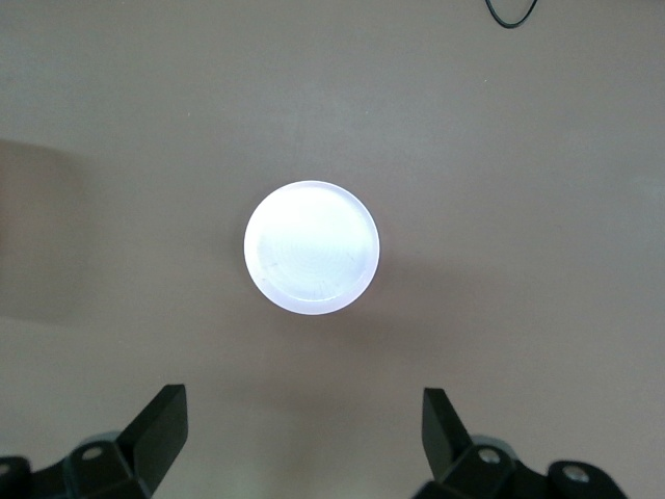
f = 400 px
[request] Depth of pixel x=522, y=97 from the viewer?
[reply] 20.8 in.
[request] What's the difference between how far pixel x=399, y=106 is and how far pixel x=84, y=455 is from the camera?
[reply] 16.9 in.
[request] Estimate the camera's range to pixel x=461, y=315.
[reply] 22.6 in.
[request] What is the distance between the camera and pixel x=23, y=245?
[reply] 22.9 in.
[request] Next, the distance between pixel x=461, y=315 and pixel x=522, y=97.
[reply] 12.1 in.
